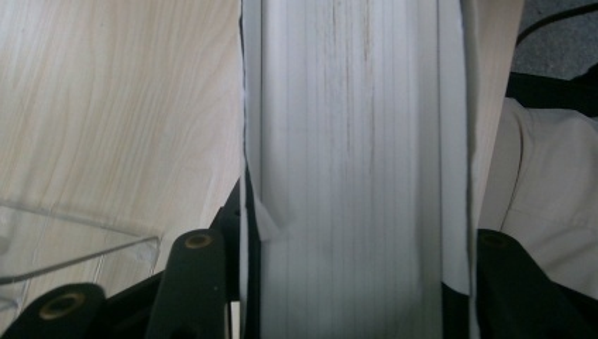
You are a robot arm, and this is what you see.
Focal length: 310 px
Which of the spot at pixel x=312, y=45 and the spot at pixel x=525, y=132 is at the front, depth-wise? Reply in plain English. The nearer one is the spot at pixel x=312, y=45.
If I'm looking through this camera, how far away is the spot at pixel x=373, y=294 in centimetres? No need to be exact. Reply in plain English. 7 centimeters from the camera.
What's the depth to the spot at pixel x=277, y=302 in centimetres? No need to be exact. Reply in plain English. Around 7 centimeters.
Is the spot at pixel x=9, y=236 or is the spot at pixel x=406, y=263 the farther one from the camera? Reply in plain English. The spot at pixel x=9, y=236 sits farther back.
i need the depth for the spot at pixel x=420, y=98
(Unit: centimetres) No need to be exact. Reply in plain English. Maybe 7 centimeters.
